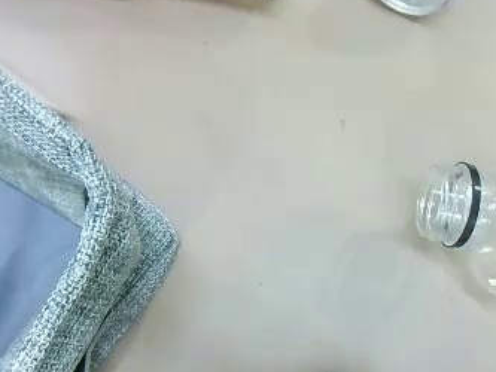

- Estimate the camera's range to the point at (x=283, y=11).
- 12.4 inches
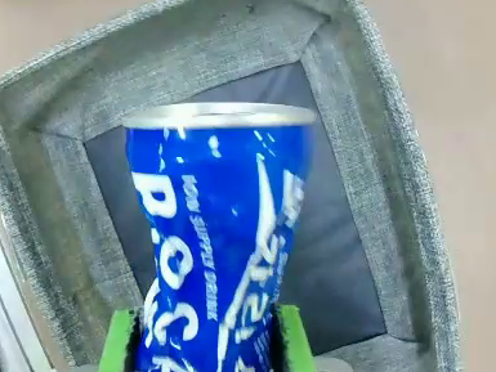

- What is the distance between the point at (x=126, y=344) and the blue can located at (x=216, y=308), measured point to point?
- 1.3 inches
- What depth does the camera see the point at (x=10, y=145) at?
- 10.4 inches
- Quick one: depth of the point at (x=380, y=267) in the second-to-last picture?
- 10.7 inches
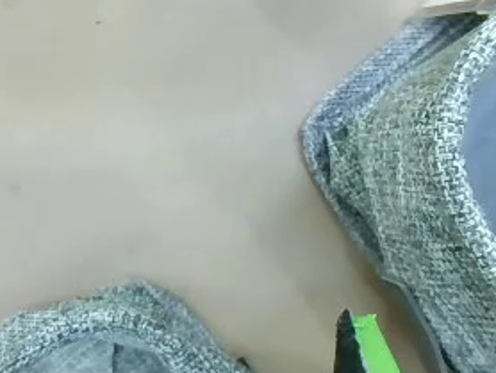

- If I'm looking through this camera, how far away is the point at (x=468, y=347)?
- 6.8 inches
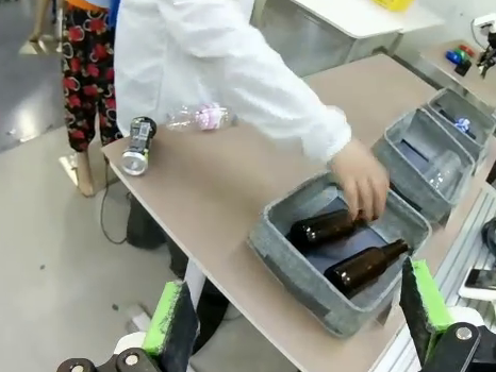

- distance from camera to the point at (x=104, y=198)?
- 66.5 inches
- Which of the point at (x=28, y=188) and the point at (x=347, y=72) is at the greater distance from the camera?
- The point at (x=28, y=188)
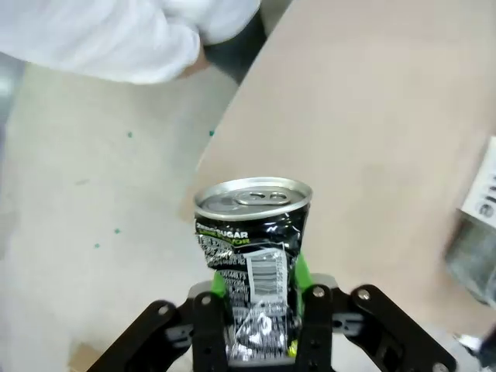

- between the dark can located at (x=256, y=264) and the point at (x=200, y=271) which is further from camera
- The point at (x=200, y=271)
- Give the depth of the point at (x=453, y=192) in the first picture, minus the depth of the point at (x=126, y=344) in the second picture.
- 6.5 inches
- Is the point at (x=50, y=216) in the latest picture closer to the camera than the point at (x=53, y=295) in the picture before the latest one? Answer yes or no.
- Yes
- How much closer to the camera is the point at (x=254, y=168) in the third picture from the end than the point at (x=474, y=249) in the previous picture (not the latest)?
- 28.5 inches
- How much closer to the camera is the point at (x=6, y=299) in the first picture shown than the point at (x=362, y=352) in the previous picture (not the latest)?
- 11.7 inches
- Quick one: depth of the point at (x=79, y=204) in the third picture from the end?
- 9.9 inches
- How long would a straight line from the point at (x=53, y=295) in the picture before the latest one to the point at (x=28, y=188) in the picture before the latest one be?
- 21.9 inches
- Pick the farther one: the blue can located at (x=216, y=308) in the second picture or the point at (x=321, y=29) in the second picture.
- The point at (x=321, y=29) in the second picture
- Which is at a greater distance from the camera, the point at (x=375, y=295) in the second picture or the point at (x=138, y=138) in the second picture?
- The point at (x=375, y=295) in the second picture
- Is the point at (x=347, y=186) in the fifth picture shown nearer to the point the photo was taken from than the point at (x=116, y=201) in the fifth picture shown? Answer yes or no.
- Yes
